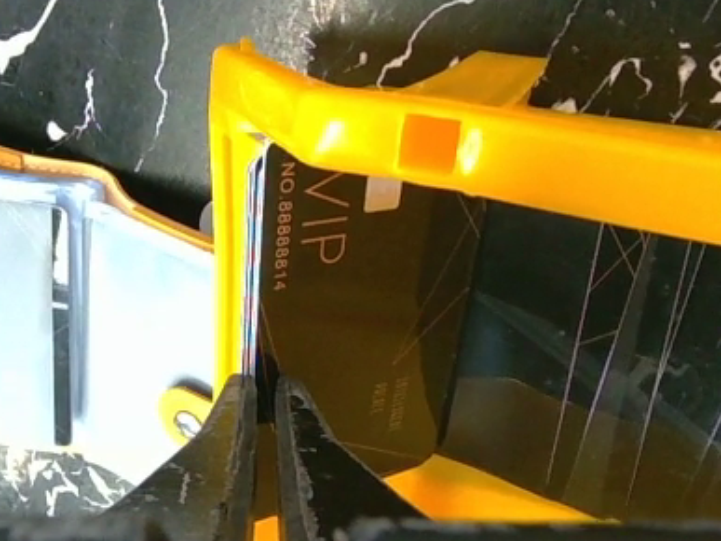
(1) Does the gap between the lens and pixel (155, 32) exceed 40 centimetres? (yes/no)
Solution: No.
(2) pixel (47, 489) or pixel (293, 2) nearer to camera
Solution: Pixel (293, 2).
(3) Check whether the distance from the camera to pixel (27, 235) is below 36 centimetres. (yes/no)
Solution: Yes.
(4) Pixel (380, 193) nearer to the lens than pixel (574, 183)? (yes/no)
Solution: No.
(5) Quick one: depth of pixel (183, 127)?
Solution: 18.9 centimetres.
